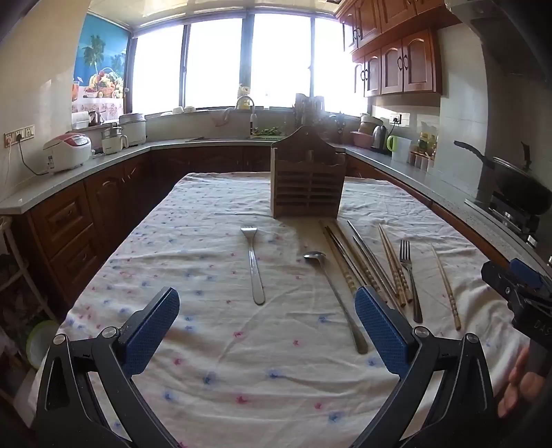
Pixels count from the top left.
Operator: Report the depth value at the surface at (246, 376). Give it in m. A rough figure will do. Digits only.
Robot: 0.15
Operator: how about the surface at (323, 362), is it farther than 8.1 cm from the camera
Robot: yes
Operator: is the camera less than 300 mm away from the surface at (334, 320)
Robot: yes
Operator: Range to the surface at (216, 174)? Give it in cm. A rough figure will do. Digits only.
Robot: 69
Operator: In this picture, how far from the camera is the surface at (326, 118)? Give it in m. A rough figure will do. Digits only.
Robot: 1.59
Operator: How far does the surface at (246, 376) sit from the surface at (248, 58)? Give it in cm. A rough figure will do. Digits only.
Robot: 234
